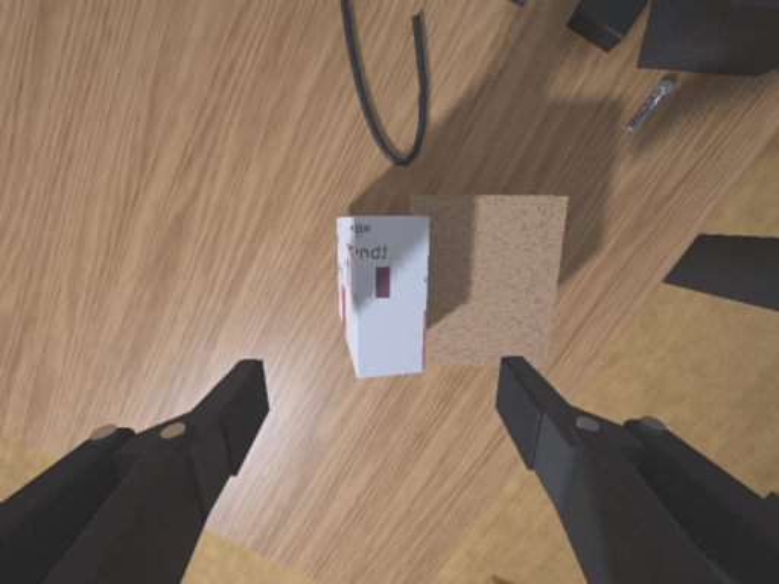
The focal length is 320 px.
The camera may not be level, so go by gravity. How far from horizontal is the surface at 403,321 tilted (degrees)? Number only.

17

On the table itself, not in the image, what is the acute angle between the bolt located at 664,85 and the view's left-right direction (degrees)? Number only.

54

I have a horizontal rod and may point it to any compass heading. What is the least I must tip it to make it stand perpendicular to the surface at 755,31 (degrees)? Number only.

0

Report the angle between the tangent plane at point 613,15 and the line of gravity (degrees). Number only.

90

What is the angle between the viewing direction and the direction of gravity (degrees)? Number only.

13

